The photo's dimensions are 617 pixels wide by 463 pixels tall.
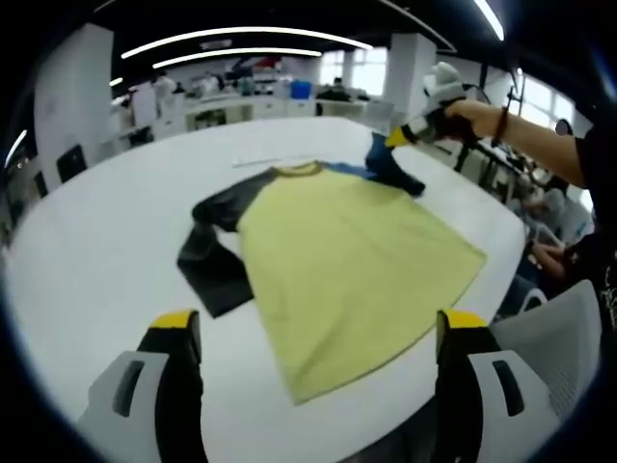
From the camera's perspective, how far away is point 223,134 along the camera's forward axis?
732 millimetres

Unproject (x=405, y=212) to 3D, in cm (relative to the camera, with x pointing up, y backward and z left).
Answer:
(2.6, -36.6, -17.0)

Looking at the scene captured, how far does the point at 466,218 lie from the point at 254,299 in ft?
1.50

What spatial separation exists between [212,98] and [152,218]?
201.52 inches

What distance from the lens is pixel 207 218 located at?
11.08 inches

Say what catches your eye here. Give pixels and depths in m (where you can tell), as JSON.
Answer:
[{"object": "white table", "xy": [96, 251]}, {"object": "shirt", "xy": [347, 260], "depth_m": 0.264}]

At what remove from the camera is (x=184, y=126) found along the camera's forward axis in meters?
1.64

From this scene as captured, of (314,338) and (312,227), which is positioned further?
(312,227)

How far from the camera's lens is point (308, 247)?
276 mm

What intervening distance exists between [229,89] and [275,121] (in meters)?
5.32

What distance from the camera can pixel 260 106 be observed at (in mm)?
1972

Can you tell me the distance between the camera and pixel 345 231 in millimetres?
308

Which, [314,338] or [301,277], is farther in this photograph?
[301,277]

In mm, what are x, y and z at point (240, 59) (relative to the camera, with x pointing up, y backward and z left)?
(4835, -4161, 2196)

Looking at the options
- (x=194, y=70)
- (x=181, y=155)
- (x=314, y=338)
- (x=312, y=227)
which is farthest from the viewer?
(x=194, y=70)

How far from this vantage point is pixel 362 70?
171.55 inches

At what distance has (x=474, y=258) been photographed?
278 millimetres

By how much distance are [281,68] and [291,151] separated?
6.15m
